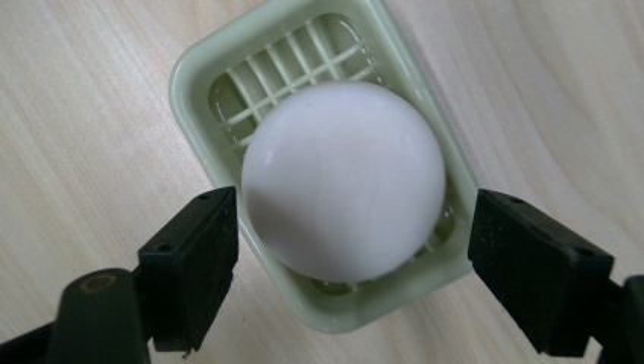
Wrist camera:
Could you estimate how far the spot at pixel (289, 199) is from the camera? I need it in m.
0.103 m
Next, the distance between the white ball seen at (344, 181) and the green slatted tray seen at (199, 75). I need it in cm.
6.4 cm
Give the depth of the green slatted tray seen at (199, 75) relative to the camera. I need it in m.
0.116 m
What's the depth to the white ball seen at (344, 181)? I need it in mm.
100 mm
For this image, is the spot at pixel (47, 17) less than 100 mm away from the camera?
no
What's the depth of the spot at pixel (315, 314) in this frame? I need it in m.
0.128 m
